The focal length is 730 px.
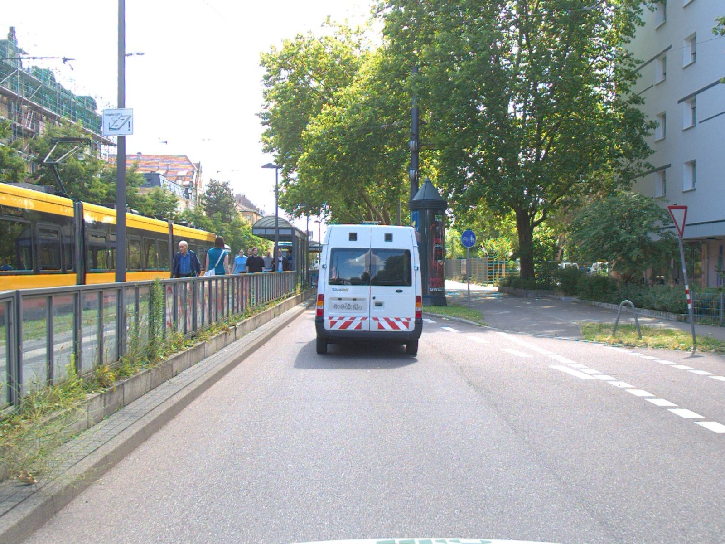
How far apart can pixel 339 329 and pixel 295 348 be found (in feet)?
8.44

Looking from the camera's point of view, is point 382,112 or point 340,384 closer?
point 340,384

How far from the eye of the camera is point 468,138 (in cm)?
3501

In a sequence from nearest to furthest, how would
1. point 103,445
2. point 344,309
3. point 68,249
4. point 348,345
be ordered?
1. point 103,445
2. point 344,309
3. point 348,345
4. point 68,249

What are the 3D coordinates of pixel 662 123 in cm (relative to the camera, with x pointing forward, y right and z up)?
(3697, 1541, 730)

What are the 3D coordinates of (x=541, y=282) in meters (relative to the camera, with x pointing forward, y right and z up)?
(36.21, 8.94, -0.52)

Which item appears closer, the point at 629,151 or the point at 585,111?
the point at 629,151

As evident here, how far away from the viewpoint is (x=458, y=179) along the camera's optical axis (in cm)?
3414

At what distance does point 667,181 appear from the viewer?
35.6m

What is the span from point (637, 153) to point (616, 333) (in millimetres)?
17821

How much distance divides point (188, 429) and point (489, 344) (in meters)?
10.3

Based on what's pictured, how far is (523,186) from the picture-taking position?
33917 mm

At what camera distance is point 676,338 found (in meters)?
16.6

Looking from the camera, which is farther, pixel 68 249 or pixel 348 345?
pixel 68 249

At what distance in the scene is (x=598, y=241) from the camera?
26.1 m

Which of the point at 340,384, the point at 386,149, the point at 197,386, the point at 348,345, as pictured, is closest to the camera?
the point at 197,386

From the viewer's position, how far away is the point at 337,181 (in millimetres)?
41382

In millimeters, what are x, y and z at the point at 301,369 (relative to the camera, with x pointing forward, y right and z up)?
(11900, -985, -1496)

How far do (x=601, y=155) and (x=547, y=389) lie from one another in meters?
27.7

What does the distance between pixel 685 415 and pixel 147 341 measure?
5.97 metres

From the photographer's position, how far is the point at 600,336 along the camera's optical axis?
699 inches

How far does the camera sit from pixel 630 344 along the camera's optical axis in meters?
16.4

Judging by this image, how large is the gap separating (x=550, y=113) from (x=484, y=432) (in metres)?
27.1
